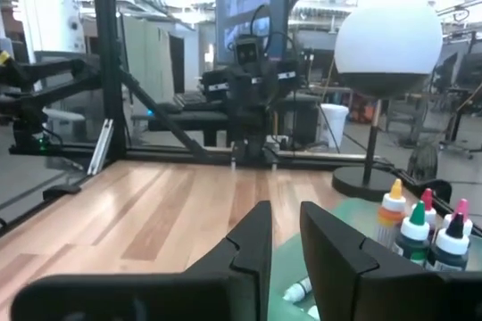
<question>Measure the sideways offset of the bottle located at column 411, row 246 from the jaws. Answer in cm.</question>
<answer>15.7 cm to the right</answer>
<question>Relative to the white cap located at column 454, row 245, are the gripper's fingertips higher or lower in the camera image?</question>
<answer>higher</answer>
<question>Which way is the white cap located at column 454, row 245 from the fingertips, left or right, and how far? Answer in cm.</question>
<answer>18.9 cm to the right</answer>
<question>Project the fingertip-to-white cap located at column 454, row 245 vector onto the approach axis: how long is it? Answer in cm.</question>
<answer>14.7 cm</answer>
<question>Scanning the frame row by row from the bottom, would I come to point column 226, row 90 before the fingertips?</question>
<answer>no</answer>
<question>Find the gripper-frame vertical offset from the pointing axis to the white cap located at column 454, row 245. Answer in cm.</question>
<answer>12.5 cm down</answer>
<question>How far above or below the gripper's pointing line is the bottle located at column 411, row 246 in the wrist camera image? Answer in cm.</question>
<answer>14.1 cm down</answer>
